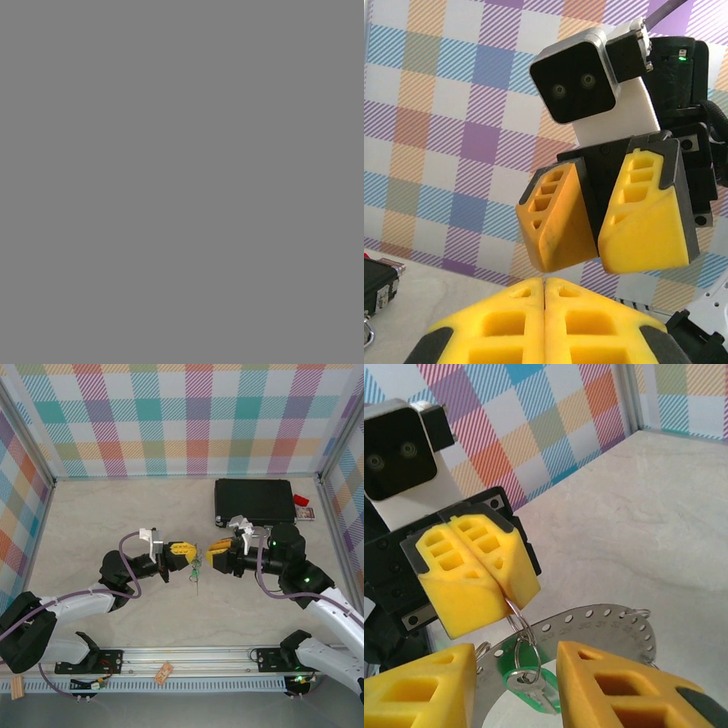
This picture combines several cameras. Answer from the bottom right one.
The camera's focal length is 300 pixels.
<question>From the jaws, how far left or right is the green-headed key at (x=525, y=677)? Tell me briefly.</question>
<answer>5 millimetres right, approximately.</answer>
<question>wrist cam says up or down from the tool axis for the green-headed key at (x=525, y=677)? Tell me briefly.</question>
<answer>Down, in its own frame.</answer>
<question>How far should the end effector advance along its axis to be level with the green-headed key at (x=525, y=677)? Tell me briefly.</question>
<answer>About 30 millimetres.</answer>
